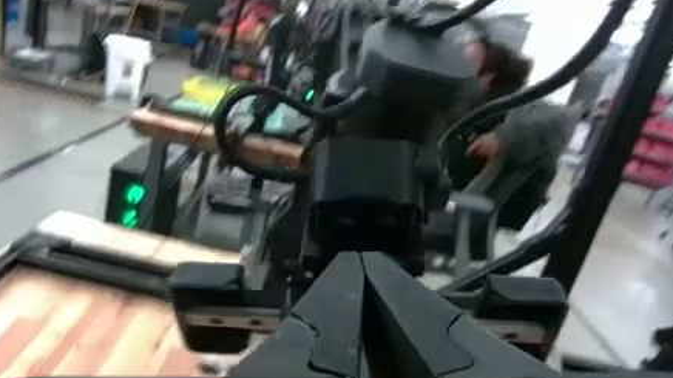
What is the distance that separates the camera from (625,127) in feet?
2.033

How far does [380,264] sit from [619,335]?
11.150 ft

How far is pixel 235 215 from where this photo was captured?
285.1cm

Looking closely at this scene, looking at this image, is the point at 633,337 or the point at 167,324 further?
the point at 633,337

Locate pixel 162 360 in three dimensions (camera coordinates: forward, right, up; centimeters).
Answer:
(57.9, -20.5, -20.2)

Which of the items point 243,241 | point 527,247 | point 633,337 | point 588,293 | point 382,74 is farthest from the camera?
point 588,293

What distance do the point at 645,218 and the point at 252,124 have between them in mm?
5023

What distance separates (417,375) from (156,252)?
778mm

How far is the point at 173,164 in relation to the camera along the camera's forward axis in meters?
2.066

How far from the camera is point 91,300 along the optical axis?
645 millimetres

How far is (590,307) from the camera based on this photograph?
10.563 feet

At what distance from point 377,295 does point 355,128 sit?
194mm

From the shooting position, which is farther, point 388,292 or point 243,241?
point 243,241

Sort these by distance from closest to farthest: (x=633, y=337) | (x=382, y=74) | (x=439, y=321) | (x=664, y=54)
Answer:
(x=439, y=321) < (x=382, y=74) < (x=664, y=54) < (x=633, y=337)

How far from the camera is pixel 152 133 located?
1.670 metres

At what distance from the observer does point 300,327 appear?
0.070 m

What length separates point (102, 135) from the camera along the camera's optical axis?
418.7 centimetres

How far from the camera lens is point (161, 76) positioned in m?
4.927

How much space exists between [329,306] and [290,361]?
1.8 centimetres

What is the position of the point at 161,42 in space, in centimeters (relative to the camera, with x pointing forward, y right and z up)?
(512.7, -183.0, 153.0)

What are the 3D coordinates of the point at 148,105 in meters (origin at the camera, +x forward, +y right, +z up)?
(1.822, -0.696, 0.309)

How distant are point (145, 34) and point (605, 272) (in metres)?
4.795
